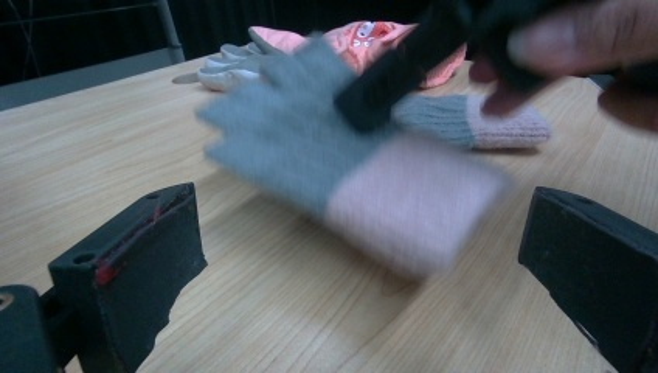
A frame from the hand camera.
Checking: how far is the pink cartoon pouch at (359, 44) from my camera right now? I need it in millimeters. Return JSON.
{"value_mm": 389}

